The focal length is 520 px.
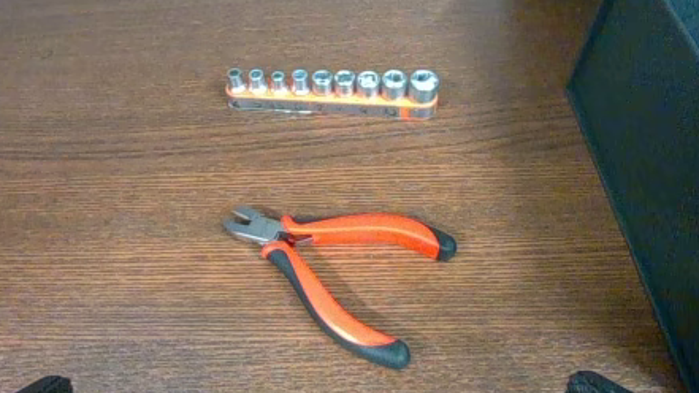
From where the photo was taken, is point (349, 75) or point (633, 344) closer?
point (633, 344)

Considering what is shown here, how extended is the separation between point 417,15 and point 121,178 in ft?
0.709

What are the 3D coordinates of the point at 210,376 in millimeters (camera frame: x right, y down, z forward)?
(-60, 77, 215)

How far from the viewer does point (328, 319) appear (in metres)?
0.217

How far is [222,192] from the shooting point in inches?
10.65

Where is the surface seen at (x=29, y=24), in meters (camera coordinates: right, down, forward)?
(-0.229, -0.123, 0.358)

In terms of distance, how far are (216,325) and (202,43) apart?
0.199m

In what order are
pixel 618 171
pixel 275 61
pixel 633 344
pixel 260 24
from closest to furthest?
pixel 633 344
pixel 618 171
pixel 275 61
pixel 260 24

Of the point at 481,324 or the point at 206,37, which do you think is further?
the point at 206,37

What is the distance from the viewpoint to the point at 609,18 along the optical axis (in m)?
0.254

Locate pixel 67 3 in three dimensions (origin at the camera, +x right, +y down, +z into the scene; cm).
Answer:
(-20.7, -14.1, 37.1)

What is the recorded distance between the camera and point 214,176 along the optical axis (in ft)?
0.908

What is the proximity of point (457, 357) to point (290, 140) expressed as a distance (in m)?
0.146

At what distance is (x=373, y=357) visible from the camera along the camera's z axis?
0.694 feet

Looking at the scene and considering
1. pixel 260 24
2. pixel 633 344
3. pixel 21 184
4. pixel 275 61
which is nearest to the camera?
pixel 633 344

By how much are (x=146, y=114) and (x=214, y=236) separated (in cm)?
10.1

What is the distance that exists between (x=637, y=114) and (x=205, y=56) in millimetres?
248

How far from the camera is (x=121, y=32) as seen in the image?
35.0 cm

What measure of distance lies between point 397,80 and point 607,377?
0.179 metres

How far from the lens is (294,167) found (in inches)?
11.00

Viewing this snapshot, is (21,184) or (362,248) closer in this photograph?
(362,248)

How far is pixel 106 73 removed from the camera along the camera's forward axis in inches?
12.83

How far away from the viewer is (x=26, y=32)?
35.3 cm
